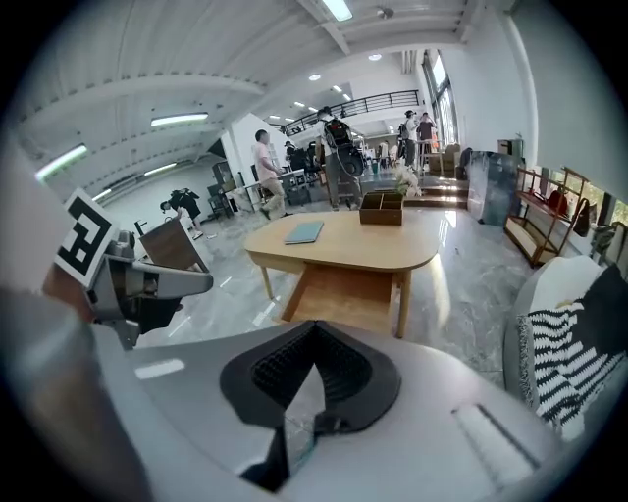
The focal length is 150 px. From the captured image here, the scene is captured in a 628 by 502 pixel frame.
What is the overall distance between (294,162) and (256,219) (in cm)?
193.4

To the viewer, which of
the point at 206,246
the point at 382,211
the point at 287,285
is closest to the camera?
the point at 382,211

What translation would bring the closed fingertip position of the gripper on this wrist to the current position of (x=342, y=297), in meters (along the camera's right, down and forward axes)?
(0.105, 0.120, 0.394)

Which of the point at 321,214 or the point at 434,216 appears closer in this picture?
the point at 321,214

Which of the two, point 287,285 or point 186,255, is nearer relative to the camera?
point 287,285

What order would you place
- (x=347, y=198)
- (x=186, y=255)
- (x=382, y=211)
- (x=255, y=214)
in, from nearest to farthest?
1. (x=382, y=211)
2. (x=186, y=255)
3. (x=347, y=198)
4. (x=255, y=214)

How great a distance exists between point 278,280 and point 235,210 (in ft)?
13.403

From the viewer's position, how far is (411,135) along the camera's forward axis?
246.5cm

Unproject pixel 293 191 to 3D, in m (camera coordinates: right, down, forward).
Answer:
(-0.516, -1.394, 3.456)

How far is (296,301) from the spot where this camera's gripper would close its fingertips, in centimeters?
45.1

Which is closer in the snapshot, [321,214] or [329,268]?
[329,268]

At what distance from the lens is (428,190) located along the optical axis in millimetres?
1857

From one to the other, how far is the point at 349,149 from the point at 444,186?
1.600 meters

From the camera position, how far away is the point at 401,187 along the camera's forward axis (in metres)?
0.578

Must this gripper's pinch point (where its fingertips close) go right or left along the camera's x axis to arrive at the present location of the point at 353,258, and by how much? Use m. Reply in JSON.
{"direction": "right", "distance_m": 0.135}

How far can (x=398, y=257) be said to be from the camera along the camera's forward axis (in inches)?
16.67

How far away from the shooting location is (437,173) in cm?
243.5

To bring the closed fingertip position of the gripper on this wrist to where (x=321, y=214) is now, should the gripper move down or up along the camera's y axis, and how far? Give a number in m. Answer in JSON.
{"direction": "up", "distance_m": 0.276}

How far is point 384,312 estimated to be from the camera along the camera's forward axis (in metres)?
0.411

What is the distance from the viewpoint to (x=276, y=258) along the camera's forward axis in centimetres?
68.5

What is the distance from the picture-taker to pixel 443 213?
1523 millimetres

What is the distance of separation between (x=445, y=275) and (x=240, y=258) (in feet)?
6.602

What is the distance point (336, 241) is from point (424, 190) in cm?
223.5

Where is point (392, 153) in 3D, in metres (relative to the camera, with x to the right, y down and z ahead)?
(2.484, -3.078, 3.969)

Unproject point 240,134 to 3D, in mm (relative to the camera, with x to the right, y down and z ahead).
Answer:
(-2192, -3372, 3458)

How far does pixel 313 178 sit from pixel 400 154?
2328mm

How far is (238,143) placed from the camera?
345.1 centimetres
